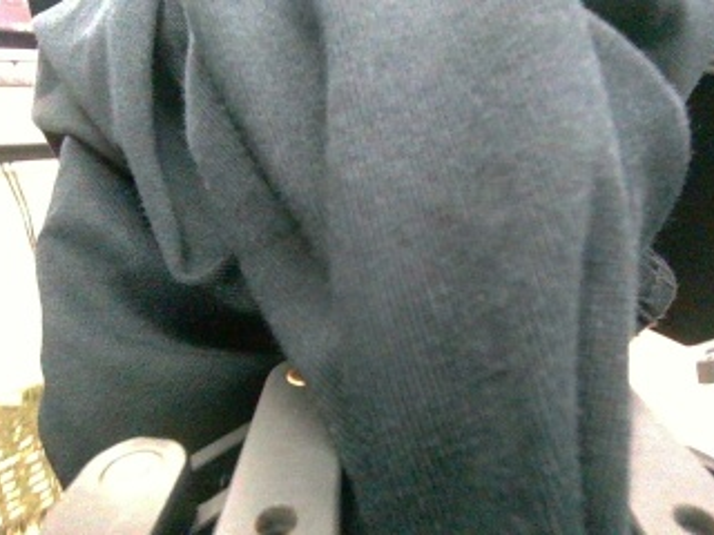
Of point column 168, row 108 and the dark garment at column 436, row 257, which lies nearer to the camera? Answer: The dark garment at column 436, row 257.
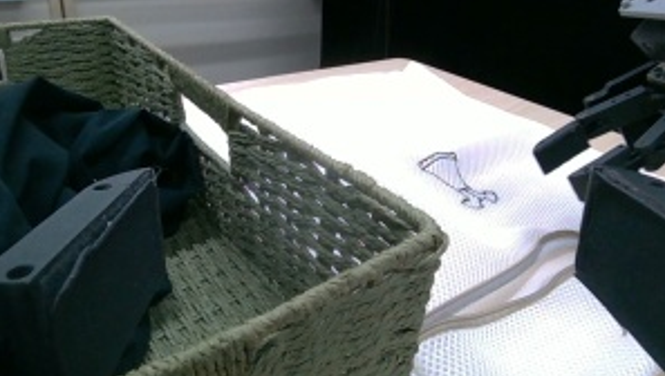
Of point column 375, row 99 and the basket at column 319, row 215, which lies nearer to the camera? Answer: The basket at column 319, row 215.
